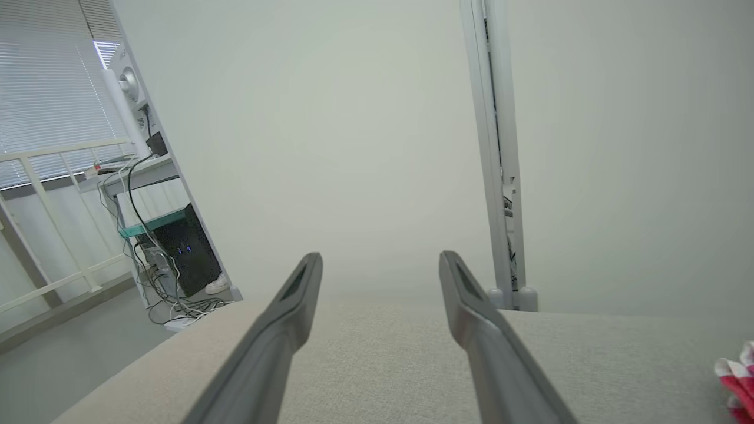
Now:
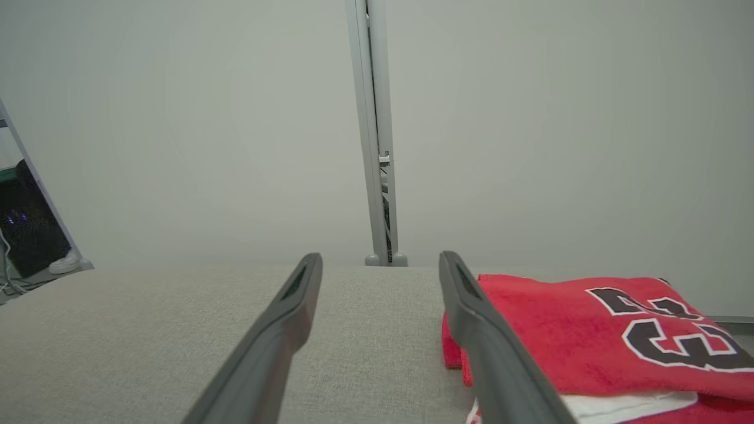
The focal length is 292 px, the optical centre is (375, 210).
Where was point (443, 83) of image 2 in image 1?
[580, 93]
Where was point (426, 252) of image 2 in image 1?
[563, 285]
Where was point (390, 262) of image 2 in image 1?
[514, 298]
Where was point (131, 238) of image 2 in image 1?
[268, 265]
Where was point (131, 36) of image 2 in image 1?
[267, 95]
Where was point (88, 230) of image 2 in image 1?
[235, 258]
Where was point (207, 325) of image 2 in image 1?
[351, 366]
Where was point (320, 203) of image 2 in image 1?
[436, 231]
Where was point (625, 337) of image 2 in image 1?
out of view
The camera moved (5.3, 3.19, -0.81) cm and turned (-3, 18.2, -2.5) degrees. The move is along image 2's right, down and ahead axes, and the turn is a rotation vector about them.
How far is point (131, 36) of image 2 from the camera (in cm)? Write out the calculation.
In image 1: (267, 95)
Lens distortion: too large to triangulate
Depth ≈ 57.8 cm
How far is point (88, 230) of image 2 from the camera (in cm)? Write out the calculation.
In image 1: (235, 258)
Lens distortion: too large to triangulate
Depth ≈ 82.0 cm
